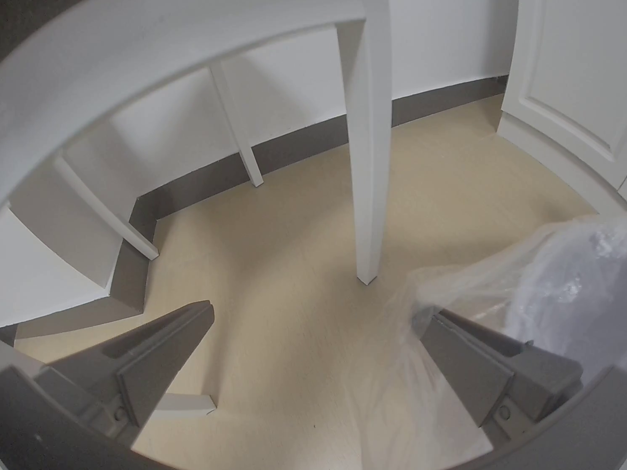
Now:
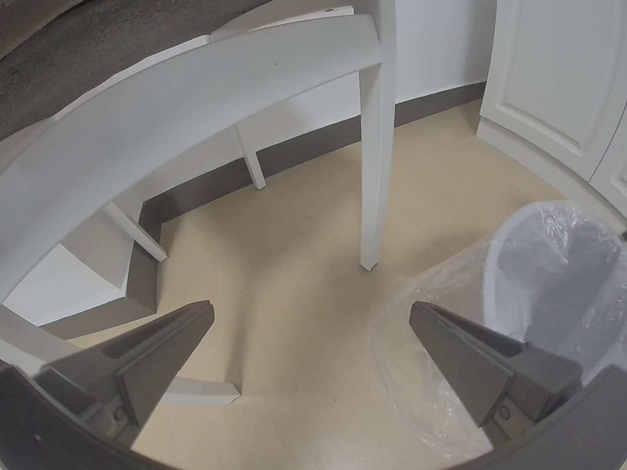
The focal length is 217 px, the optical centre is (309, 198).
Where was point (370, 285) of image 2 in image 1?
[367, 301]
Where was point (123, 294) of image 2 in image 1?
[107, 294]
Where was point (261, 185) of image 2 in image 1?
[258, 183]
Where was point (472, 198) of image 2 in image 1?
[490, 203]
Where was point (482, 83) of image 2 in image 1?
[503, 77]
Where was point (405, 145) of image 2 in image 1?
[418, 141]
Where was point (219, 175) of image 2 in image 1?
[214, 170]
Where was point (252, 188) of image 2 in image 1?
[249, 185]
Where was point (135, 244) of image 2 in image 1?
[124, 241]
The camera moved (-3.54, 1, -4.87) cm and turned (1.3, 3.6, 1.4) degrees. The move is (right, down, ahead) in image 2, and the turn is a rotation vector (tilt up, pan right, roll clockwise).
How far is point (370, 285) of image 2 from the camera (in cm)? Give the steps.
In image 1: (367, 301)
Lens distortion: too large to triangulate
Estimated depth ≈ 37.3 cm
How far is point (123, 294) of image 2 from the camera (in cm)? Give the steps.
In image 1: (107, 294)
Lens distortion: too large to triangulate
Estimated depth ≈ 31.1 cm
